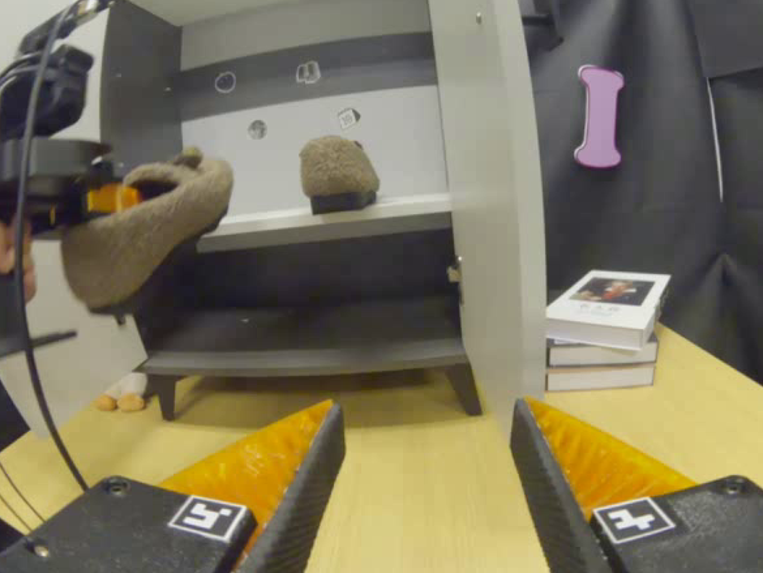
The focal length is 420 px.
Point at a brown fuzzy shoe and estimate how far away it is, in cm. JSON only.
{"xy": [339, 176], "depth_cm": 40.4}
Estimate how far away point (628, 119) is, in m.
0.92
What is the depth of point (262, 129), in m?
0.70
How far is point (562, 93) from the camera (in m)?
0.91
